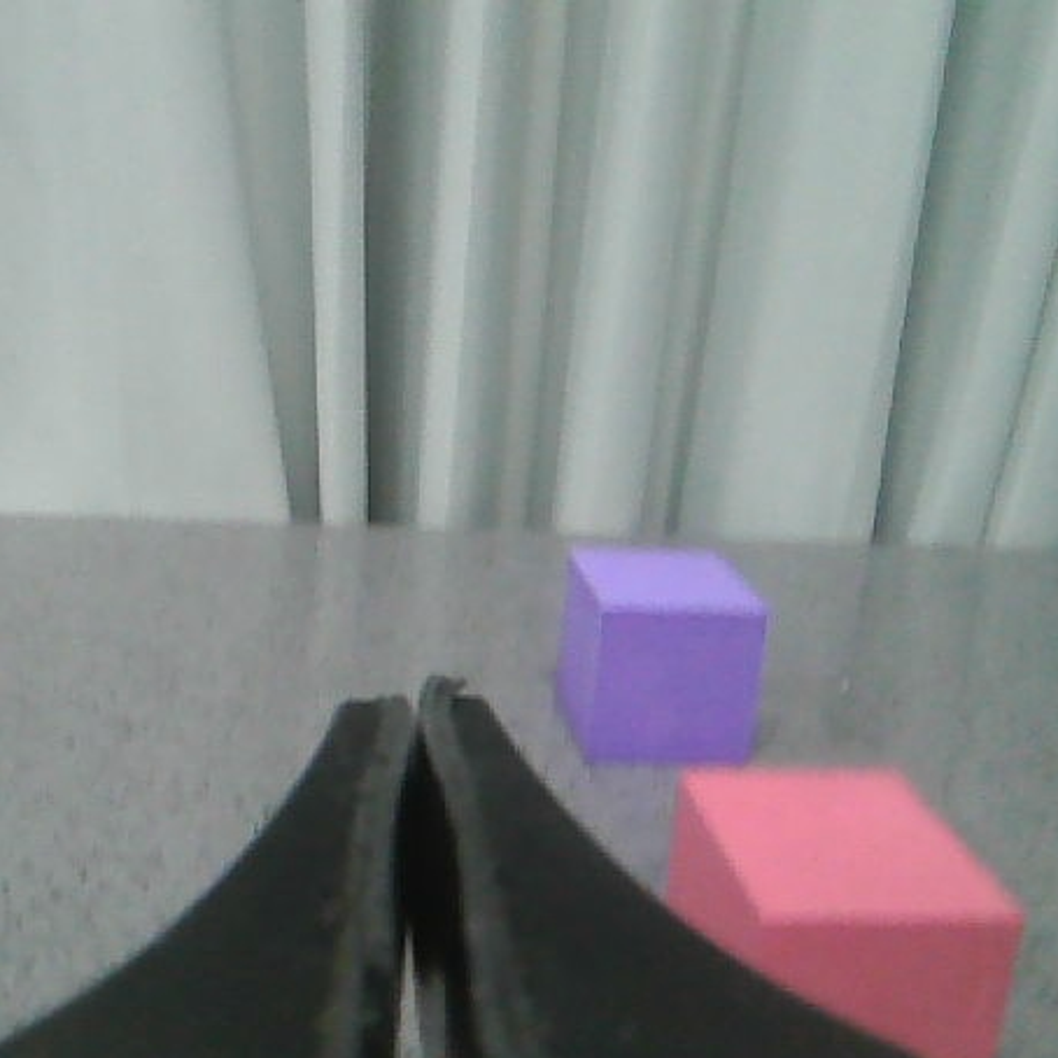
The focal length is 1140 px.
Query: Tell me the width of the purple cube in the real world. Answer in a sentence.
Result: Measured across, the purple cube comes to 76 mm.
